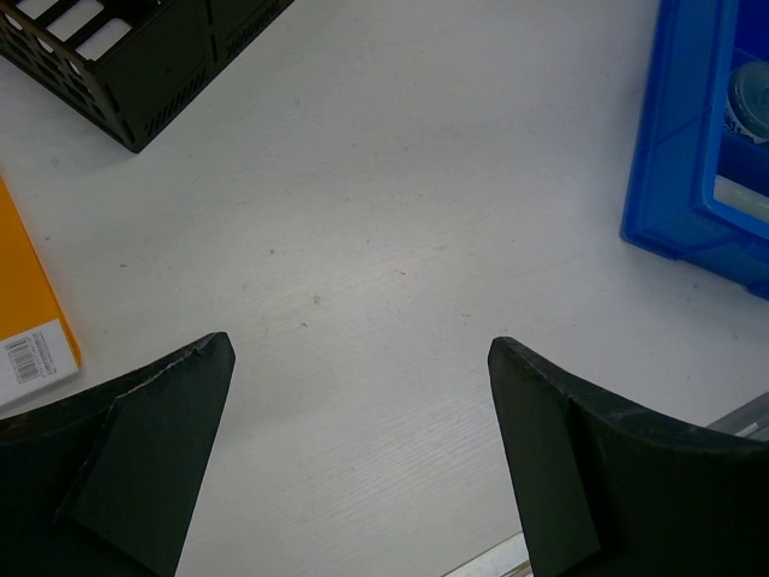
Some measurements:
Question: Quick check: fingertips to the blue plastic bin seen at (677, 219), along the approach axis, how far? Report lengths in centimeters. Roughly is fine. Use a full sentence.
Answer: Ignoring sideways offset, the blue plastic bin seen at (677, 219) is ahead of the fingertips along the gripper's pointing direction by 18 cm.

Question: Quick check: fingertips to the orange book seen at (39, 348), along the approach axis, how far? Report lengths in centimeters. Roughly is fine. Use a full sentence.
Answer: Ignoring sideways offset, the orange book seen at (39, 348) is ahead of the fingertips along the gripper's pointing direction by 6 cm.

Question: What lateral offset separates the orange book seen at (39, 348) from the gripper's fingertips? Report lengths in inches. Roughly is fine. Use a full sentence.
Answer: Seen from the wrist camera, the orange book seen at (39, 348) is offset from the fingertips by 8 in to the left.

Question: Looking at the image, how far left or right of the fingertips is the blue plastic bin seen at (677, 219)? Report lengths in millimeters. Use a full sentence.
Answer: The horizontal offset in the image from the tool tip to the blue plastic bin seen at (677, 219) is 230 mm to the right.

